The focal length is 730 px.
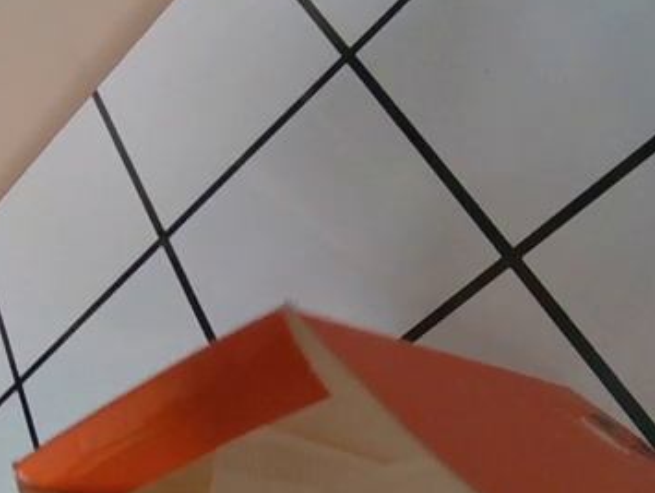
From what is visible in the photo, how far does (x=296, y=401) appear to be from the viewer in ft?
0.311

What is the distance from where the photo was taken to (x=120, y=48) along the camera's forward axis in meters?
0.338

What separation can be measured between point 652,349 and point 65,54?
27.0 centimetres

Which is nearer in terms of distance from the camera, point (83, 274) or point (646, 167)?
point (646, 167)

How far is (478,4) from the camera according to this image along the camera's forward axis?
0.245 m

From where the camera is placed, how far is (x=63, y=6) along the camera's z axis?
314 mm

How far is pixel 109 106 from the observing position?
333mm

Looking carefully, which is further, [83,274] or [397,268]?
[83,274]

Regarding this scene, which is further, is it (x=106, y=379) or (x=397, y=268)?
(x=106, y=379)

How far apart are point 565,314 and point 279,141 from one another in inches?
4.86

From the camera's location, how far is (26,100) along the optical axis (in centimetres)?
33.6

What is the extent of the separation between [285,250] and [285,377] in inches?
6.48

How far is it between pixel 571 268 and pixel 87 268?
201 mm

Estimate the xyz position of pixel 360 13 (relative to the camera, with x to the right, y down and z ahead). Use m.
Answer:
(0.011, -0.083, 0.270)

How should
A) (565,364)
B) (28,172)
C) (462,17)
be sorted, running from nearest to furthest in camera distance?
(565,364), (462,17), (28,172)

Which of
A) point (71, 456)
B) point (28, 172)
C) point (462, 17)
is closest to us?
point (71, 456)

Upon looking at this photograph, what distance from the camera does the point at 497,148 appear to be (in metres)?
0.226

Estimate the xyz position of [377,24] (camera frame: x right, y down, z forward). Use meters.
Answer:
(0.017, -0.077, 0.265)

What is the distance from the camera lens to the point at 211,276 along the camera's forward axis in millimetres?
271

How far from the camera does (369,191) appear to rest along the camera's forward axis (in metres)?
0.246

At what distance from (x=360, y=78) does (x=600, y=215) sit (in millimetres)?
98

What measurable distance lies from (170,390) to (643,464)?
114mm

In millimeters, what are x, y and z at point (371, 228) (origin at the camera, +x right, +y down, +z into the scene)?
(14, -6, 241)
